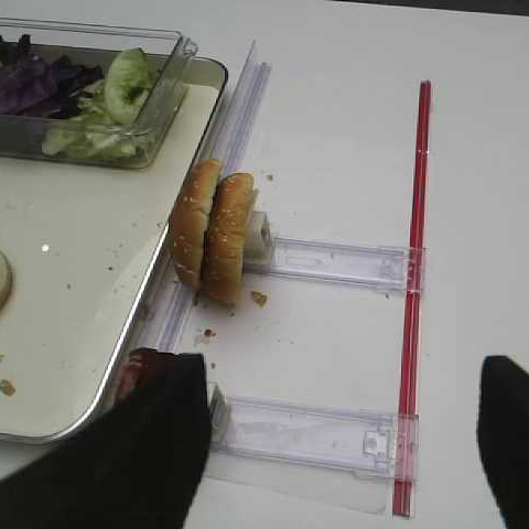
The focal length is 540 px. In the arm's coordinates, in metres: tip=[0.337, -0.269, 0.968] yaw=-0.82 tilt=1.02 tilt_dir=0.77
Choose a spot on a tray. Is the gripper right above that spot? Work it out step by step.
Tray: at (78, 230)
Going straight down, the gripper lands: below the picture
Offset right in the picture ≈ -0.211 m
Offset up in the picture ≈ 0.217 m
Picture right, in the arm's axes = (cos(yaw), sin(yaw)) = (cos(-0.82), sin(-0.82)) = (0.682, -0.731)
Picture up, in the arm's axes = (-sin(yaw), cos(yaw)) = (0.731, 0.682)
Move = offset right × picture right + offset up × picture up = -0.211 × (0.682, -0.731) + 0.217 × (0.731, 0.682) = (0.015, 0.302) m
Target = tip + move = (0.337, -0.269) + (0.015, 0.302) = (0.352, 0.033) m
Distance to move = √(0.015² + 0.302²) = 0.302 m
Lined up (within 0.02 m)? 0.302 ≥ 0.02, so no
